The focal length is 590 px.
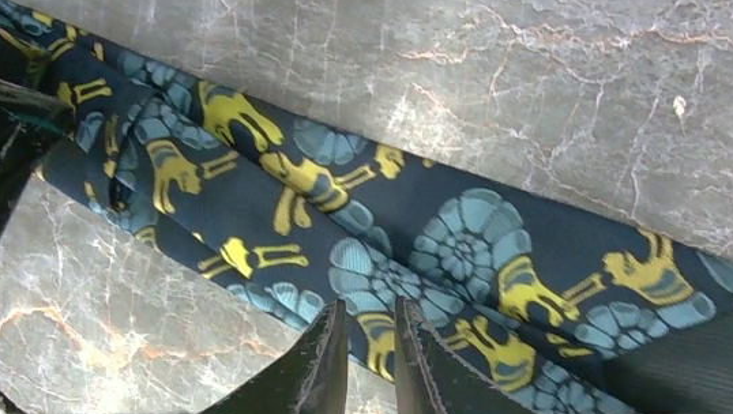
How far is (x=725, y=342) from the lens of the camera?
0.490 ft

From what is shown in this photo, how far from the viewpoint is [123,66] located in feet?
0.733

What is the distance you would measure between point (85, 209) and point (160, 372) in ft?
0.243

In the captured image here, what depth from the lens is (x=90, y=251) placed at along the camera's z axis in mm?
241

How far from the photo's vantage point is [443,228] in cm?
17.7

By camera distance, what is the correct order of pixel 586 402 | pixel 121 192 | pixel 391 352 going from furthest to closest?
pixel 121 192 > pixel 391 352 > pixel 586 402

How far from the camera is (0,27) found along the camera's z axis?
22.0 centimetres

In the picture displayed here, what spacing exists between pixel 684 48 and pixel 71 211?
0.752 ft

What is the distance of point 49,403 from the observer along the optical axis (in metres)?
0.248

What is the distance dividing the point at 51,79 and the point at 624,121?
0.203 meters

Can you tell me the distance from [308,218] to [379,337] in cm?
4.4

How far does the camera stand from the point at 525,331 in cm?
16.8

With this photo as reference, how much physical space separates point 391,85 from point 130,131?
9.4cm

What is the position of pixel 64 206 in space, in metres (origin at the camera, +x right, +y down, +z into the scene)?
(-0.125, 0.000, 0.246)

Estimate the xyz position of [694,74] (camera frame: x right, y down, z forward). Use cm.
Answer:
(8.9, -3.6, 16.1)

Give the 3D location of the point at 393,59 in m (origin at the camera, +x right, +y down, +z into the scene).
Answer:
(0.009, -0.047, 0.194)

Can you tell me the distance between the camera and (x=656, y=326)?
155mm

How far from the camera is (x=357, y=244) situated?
0.183 metres

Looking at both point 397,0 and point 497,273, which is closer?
point 497,273

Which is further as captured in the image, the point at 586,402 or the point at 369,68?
the point at 369,68

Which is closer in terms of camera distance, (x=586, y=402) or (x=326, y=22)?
(x=586, y=402)

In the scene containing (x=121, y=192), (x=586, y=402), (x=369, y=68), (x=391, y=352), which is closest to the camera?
(x=586, y=402)

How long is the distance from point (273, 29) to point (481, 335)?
0.126 metres
